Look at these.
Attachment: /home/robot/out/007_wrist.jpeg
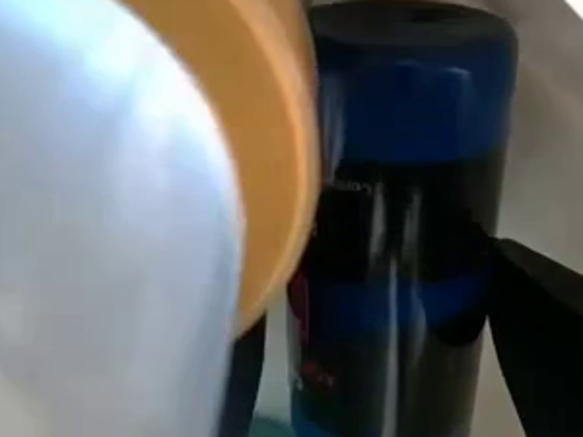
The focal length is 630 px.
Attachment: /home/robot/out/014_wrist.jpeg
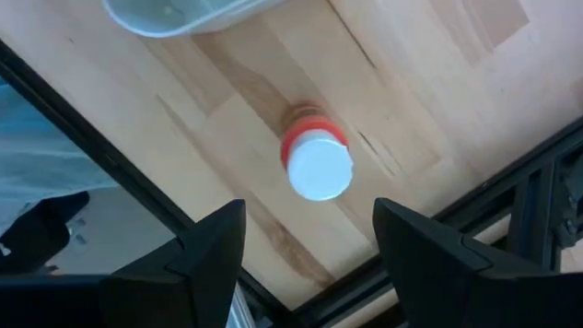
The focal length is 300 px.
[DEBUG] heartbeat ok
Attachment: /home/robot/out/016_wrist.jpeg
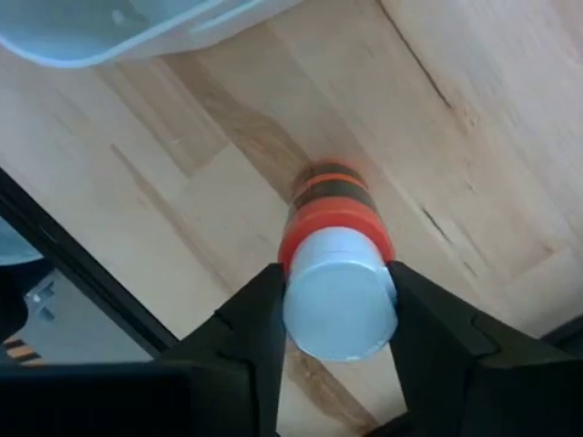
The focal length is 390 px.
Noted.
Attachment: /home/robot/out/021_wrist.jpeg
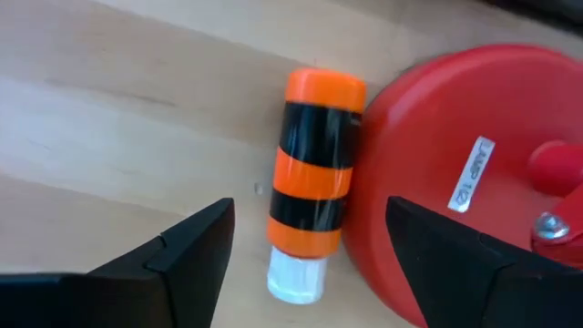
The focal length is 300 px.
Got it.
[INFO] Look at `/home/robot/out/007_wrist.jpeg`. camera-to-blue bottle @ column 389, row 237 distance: 0.085 m
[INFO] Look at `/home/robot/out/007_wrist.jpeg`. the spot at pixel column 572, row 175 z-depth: 0.115 m
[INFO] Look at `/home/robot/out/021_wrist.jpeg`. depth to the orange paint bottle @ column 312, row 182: 0.120 m
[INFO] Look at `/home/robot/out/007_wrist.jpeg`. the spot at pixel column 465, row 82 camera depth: 0.078 m
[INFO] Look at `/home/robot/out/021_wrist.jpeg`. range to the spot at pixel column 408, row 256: 0.093 m
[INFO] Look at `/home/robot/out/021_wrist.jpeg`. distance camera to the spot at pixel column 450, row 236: 0.074 m
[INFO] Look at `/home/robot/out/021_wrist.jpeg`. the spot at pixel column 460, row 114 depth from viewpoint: 0.128 m
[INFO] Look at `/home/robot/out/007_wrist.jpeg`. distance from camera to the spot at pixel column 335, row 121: 0.081 m
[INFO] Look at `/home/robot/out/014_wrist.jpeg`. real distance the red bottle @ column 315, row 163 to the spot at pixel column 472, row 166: 0.166 m
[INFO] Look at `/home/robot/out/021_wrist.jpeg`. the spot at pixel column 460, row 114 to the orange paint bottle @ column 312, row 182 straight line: 0.071 m
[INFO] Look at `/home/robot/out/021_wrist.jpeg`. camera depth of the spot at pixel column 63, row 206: 0.144 m
